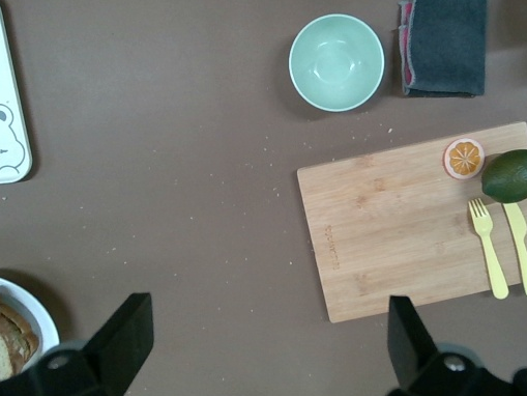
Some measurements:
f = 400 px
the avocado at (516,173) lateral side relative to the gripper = right
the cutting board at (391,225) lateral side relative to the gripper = right
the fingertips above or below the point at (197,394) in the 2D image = above
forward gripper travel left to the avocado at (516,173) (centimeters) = 34
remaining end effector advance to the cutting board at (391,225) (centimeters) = 40
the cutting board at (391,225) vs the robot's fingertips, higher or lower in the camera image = higher
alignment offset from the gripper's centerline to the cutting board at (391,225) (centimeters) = 15 to the right, 8 down
